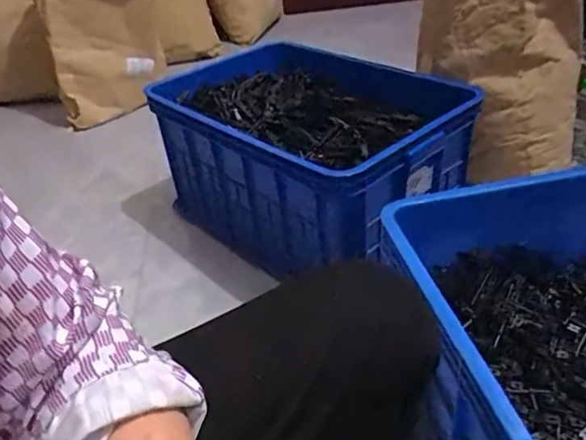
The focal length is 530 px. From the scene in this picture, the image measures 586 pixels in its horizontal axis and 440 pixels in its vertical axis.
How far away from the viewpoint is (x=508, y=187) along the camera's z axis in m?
0.693

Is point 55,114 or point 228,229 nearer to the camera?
point 228,229

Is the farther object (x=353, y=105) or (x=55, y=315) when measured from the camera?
(x=353, y=105)

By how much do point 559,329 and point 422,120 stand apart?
0.490 metres

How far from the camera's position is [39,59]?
1.665 m

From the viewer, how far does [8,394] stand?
28.8 cm

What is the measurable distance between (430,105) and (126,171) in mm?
791

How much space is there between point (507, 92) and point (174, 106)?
64.5cm

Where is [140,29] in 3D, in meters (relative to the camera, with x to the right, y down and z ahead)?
(-0.452, -0.564, 1.570)

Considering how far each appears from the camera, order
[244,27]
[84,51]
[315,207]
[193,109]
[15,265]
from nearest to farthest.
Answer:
[15,265] < [315,207] < [193,109] < [84,51] < [244,27]

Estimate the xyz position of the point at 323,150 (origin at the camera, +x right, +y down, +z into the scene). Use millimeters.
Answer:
(61, -139, 1063)

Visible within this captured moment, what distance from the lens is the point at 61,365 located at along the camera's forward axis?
0.965 feet

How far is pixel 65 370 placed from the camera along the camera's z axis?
11.64 inches

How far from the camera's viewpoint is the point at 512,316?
724 mm

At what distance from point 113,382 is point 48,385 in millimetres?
38

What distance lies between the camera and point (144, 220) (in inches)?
48.85

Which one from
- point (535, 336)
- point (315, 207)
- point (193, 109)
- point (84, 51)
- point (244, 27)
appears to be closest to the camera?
point (535, 336)

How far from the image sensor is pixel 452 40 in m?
1.072

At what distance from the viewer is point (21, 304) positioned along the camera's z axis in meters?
0.278

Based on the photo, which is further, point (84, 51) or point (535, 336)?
point (84, 51)

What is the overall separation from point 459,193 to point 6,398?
60.7 cm

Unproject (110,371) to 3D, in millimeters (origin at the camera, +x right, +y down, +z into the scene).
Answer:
(-102, 85, 296)

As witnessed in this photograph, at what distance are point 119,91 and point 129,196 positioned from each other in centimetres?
48.2
